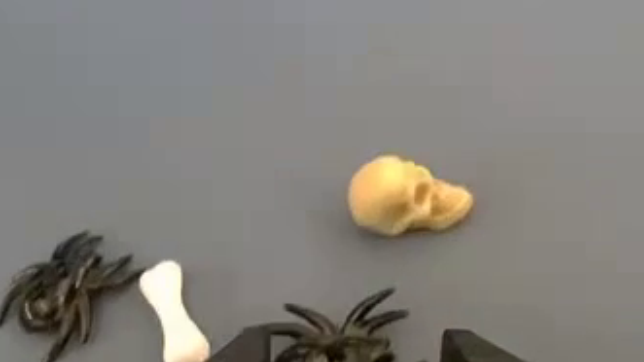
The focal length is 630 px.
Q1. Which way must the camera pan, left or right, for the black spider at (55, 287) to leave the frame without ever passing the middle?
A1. right

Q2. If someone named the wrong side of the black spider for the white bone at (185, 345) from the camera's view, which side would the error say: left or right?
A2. left

